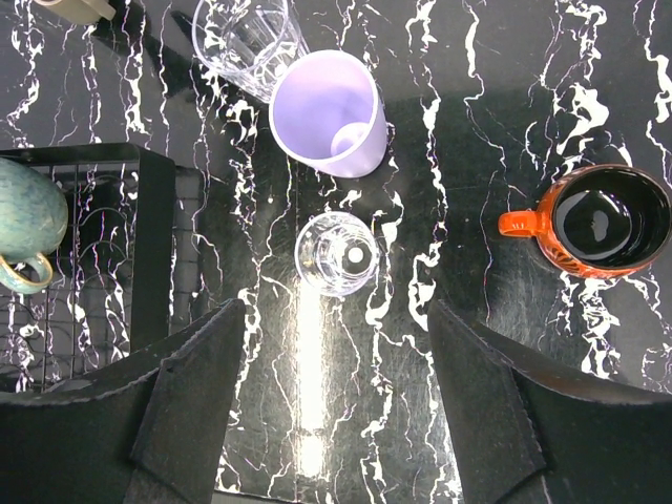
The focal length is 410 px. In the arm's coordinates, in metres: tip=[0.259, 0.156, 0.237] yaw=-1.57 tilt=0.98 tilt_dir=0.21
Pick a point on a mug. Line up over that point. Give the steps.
Mug: pixel (601, 225)
Where the gripper would land: (414, 296)
Error right in the picture ≈ 0.145 m
Error up in the picture ≈ 0.054 m
Picture right, in the arm's axes = (cos(yaw), sin(yaw)) = (cos(-1.57), sin(-1.57)) = (0.001, -1.000)
Picture up, in the arm's axes = (-sin(yaw), cos(yaw)) = (1.000, 0.001)
Move = error right × picture right + error up × picture up = 0.145 × (0.001, -1.000) + 0.054 × (1.000, 0.001) = (0.054, -0.145) m
Target = tip + move = (0.259, 0.156) + (0.054, -0.145) = (0.313, 0.011) m
Distance to move = √(0.054² + (-0.145)²) = 0.155 m
Lined up to begin with (within 0.02 m)? 0.155 ≥ 0.02, so no
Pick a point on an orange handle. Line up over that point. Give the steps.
Orange handle: pixel (519, 225)
Where the gripper would land: (414, 296)
Error right in the picture ≈ 0.081 m
Error up in the picture ≈ 0.051 m
Picture right, in the arm's axes = (cos(yaw), sin(yaw)) = (cos(-1.57), sin(-1.57)) = (0.001, -1.000)
Picture up, in the arm's axes = (-sin(yaw), cos(yaw)) = (1.000, 0.001)
Move = error right × picture right + error up × picture up = 0.081 × (0.001, -1.000) + 0.051 × (1.000, 0.001) = (0.051, -0.081) m
Target = tip + move = (0.259, 0.156) + (0.051, -0.081) = (0.310, 0.075) m
Distance to move = √(0.051² + (-0.081)²) = 0.096 m
Lined up to begin with (within 0.02 m)? 0.096 ≥ 0.02, so no
